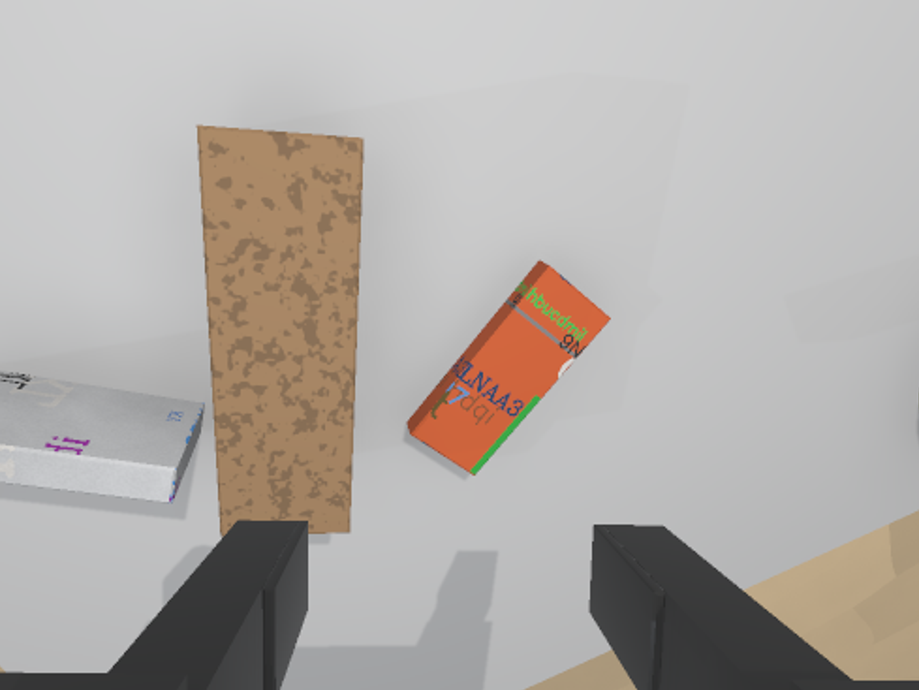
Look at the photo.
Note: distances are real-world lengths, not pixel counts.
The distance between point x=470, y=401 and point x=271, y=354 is 8.2 centimetres.
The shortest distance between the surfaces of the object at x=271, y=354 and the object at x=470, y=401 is 2.3 centimetres.
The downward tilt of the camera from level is 68 degrees.
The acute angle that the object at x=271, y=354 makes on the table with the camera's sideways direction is 84 degrees.
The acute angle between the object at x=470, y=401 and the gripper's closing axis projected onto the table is 53 degrees.
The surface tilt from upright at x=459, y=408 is 90 degrees.
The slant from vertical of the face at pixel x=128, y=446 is 0 degrees.
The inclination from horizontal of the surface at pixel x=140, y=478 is 0 degrees.
